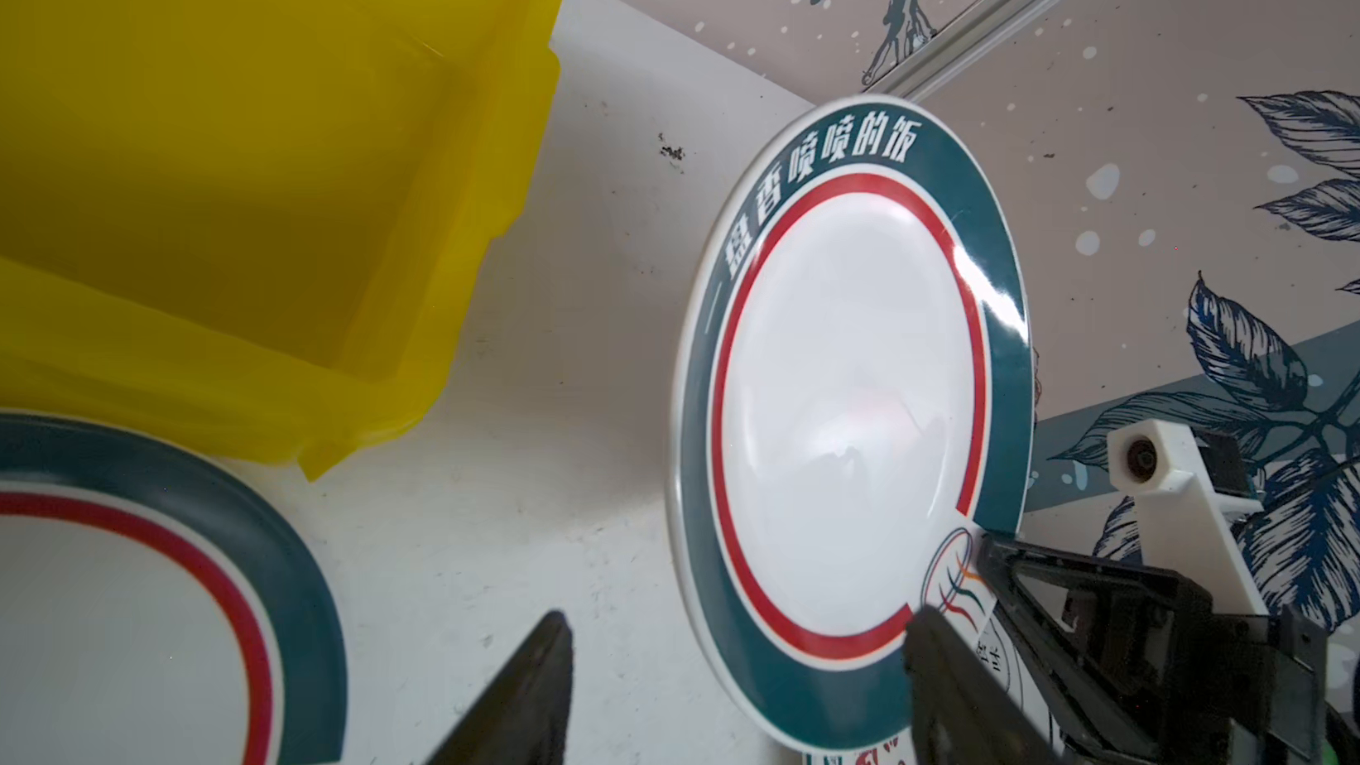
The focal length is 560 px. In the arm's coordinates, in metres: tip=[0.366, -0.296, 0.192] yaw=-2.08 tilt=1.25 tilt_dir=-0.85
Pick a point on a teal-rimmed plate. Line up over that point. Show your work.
Teal-rimmed plate: pixel (848, 413)
Where the gripper would land: (369, 707)
Error right in the picture ≈ 0.082 m
Error up in the picture ≈ 0.078 m
Picture right, in the arm's axes = (cos(yaw), sin(yaw)) = (cos(-2.08), sin(-2.08)) = (-0.487, -0.873)
Picture up, in the arm's axes = (-sin(yaw), cos(yaw)) = (0.873, -0.487)
Move = error right × picture right + error up × picture up = 0.082 × (-0.487, -0.873) + 0.078 × (0.873, -0.487) = (0.028, -0.110) m
Target = tip + move = (0.366, -0.296) + (0.028, -0.110) = (0.394, -0.406) m
Length of the move = √(0.028² + (-0.110)²) = 0.114 m
Lined up already (within 0.02 m)? 0.114 ≥ 0.02, so no
